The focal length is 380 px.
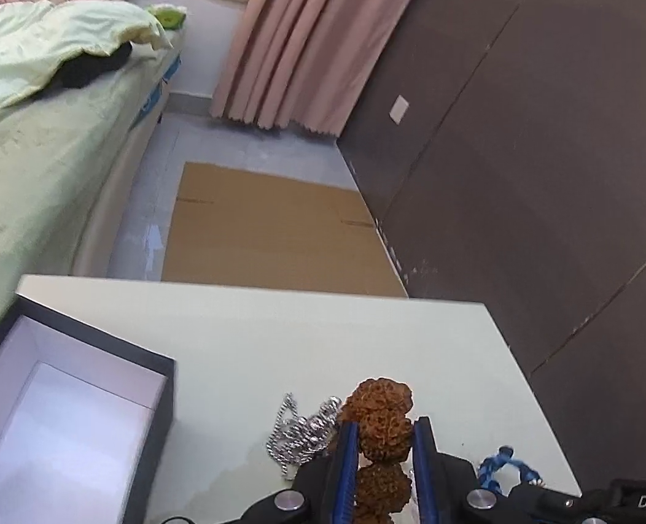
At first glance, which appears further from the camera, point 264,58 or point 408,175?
point 264,58

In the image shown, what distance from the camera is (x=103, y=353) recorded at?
168 mm

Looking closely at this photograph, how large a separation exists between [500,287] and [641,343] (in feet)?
1.205

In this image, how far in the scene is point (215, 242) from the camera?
102.1 centimetres

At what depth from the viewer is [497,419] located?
0.274 metres

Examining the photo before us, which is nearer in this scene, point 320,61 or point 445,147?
point 445,147

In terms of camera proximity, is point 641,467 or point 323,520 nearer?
point 323,520

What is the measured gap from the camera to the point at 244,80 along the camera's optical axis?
1.421 meters

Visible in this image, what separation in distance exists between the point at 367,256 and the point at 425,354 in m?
0.888

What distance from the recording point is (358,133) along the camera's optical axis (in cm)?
160.2

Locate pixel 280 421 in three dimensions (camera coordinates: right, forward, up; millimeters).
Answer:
(-29, 223, -99)

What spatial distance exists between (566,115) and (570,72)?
0.394ft

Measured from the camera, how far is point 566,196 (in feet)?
2.148

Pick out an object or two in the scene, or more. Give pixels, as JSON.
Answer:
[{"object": "brown bead bracelet", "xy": [380, 464]}, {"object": "silver chain", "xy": [299, 438]}, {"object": "open black box", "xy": [53, 458]}]

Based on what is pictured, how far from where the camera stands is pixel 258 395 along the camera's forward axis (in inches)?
9.16

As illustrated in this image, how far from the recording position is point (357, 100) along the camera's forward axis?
166.0 cm

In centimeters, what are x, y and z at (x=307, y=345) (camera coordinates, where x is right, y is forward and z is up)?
(-1.2, 27.6, -6.2)

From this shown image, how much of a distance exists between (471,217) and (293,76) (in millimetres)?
1010
